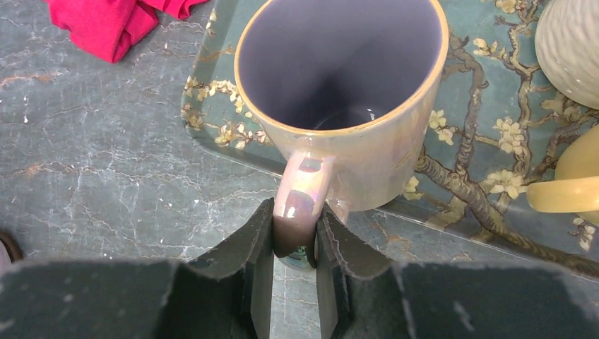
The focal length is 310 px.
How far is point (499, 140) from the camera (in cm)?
21.3
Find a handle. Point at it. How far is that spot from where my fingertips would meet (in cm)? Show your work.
Where the fingertips would meet: at (294, 204), depth ≈ 15.0 cm
Handle: at (568, 195), depth ≈ 12.5 cm
Forward = object depth - fingertip depth = 12.5 - 15.0 = -2.5 cm
Right of the fingertips ≈ 11.4 cm
Down from the fingertips ≈ -0.6 cm
Distance = √(forward² + right² + down²) = √((-2.5)² + 11.4² + (-0.6)²) = 11.7 cm
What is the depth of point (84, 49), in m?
0.295
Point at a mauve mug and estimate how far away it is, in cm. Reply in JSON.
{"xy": [340, 59], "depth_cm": 17.1}
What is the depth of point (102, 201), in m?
0.290
